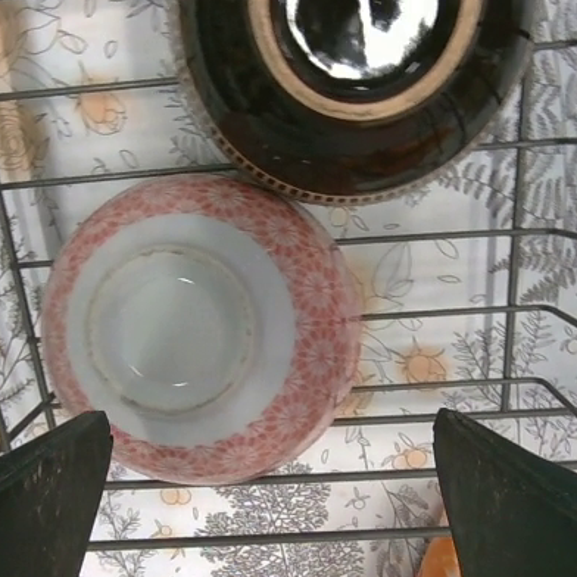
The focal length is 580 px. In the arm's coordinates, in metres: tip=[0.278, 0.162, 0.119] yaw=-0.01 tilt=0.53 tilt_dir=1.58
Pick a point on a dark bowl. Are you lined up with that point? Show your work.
Dark bowl: at (342, 96)
Where the gripper would land: (272, 388)
Gap right in the picture ≈ 0.018 m
Gap up in the picture ≈ 0.078 m
Picture right, in the arm's axes = (cos(yaw), sin(yaw)) = (cos(-0.01), sin(-0.01)) = (1.000, -0.010)
Picture up, in the arm's axes = (-sin(yaw), cos(yaw)) = (0.010, 1.000)
Move = gap right × picture right + gap up × picture up = 0.018 × (1.000, -0.010) + 0.078 × (0.010, 1.000) = (0.019, 0.078) m
New position = tip + move = (0.278, 0.162) + (0.019, 0.078) = (0.297, 0.240) m
Distance to move = √(0.019² + 0.078²) = 0.080 m
Lined up (within 0.02 m)? 0.080 ≥ 0.02, so no
